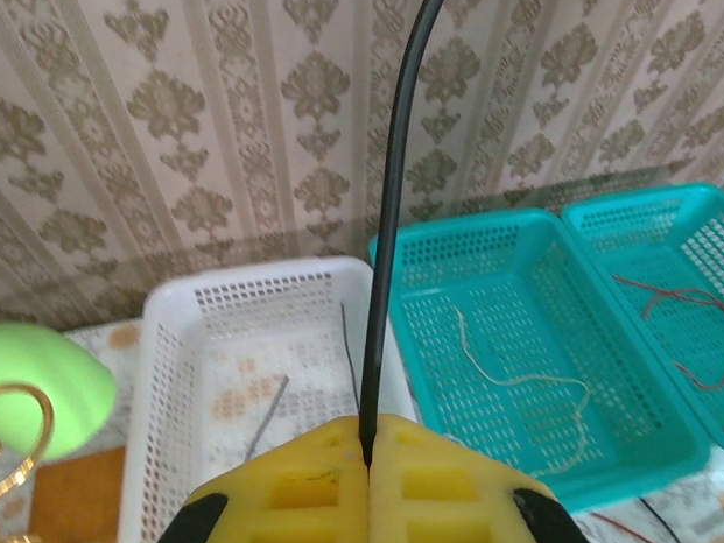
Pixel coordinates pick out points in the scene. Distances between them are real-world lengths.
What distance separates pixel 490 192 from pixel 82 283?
0.551 m

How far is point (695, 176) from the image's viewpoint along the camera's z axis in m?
0.740

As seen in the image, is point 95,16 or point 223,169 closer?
point 95,16

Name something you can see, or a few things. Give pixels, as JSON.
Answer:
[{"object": "pale cable", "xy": [521, 379]}, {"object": "black cable", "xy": [388, 227]}]

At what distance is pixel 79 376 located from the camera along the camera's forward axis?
334 mm

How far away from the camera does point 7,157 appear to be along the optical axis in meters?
0.419

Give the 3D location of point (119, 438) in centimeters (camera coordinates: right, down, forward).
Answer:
(-28.0, 19.3, 51.8)

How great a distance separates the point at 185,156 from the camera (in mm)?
468

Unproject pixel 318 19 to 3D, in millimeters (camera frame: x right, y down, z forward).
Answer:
(-38, -222, 398)

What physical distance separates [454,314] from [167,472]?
1.302ft

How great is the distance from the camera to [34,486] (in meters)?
0.473

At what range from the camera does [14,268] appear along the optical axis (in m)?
0.520

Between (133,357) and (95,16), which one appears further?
(133,357)

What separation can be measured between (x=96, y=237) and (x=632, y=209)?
27.89 inches

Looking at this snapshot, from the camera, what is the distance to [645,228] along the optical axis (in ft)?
2.261

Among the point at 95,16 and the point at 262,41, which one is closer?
the point at 95,16

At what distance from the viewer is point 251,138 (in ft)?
1.549

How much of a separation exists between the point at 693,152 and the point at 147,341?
0.804 meters
